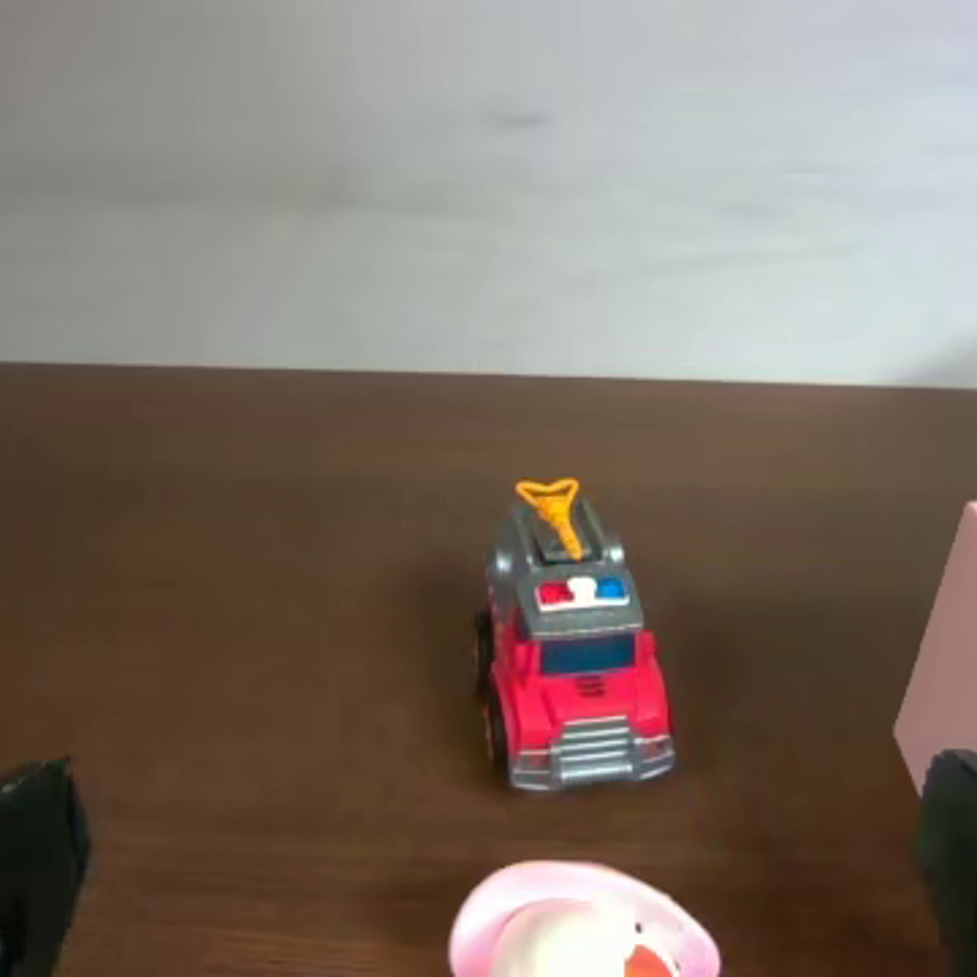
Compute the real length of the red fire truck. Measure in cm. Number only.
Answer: 10.7
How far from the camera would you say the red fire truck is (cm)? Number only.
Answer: 29.8
